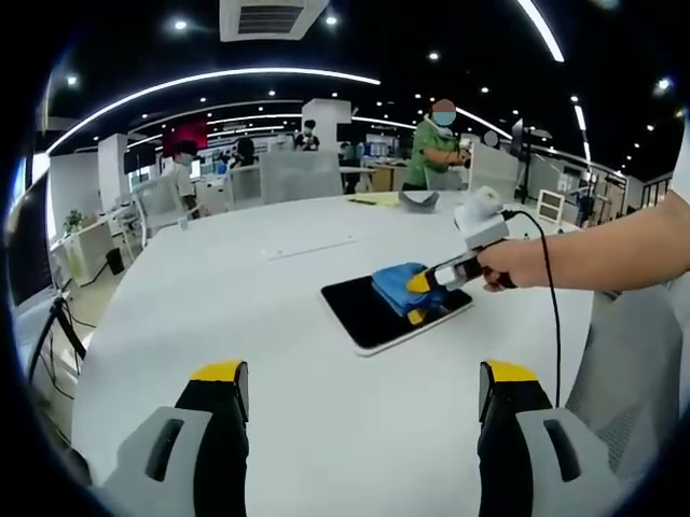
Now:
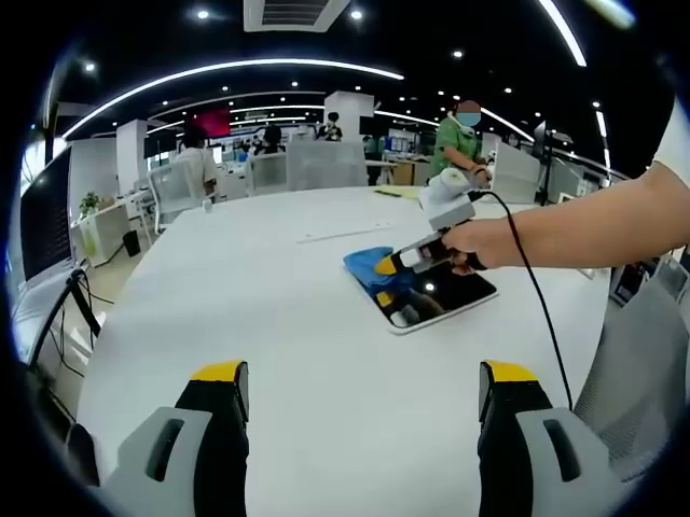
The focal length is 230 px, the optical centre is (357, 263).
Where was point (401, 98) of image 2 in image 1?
[378, 103]
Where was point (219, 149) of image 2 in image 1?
[197, 162]
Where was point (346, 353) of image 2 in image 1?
[324, 373]
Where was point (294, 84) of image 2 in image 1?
[272, 93]
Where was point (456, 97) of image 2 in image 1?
[432, 99]
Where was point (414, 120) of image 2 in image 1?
[391, 124]
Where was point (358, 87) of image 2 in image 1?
[335, 94]
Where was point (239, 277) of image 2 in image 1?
[217, 298]
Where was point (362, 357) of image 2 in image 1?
[340, 376]
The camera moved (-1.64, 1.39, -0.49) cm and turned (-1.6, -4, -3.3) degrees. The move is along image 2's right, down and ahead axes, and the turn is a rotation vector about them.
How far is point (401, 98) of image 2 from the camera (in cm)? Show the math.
Match in image 1: (378, 103)
Lens distortion: too large to triangulate
Depth by eye ≈ 507.5 cm
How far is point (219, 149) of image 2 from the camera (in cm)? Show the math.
Match in image 1: (197, 162)
Lens distortion: too large to triangulate
Depth by eye ≈ 224.6 cm
